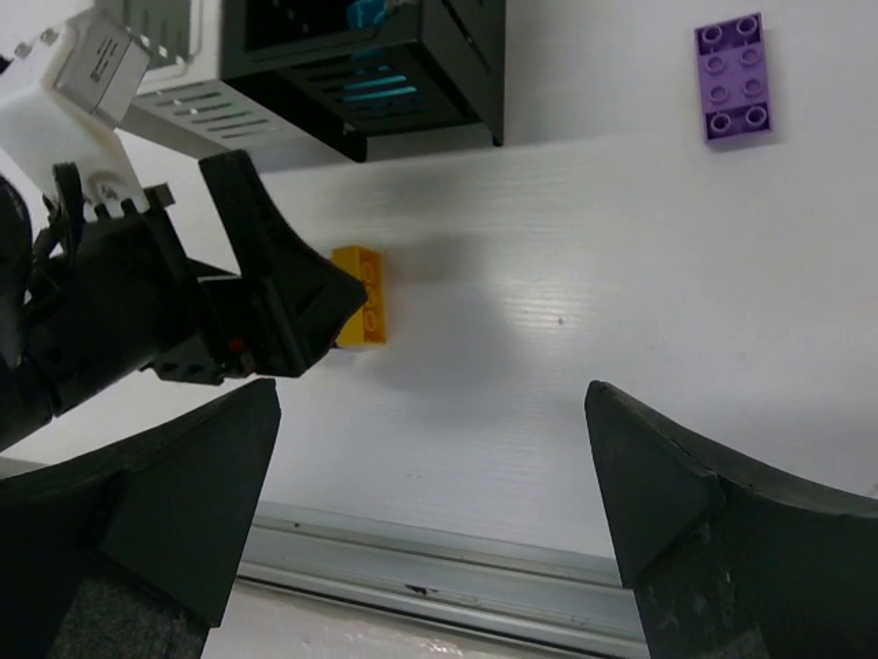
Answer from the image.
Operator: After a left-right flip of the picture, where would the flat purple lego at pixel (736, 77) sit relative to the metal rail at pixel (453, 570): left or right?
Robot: left
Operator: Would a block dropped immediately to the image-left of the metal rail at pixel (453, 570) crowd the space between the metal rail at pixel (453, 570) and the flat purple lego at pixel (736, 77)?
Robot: no
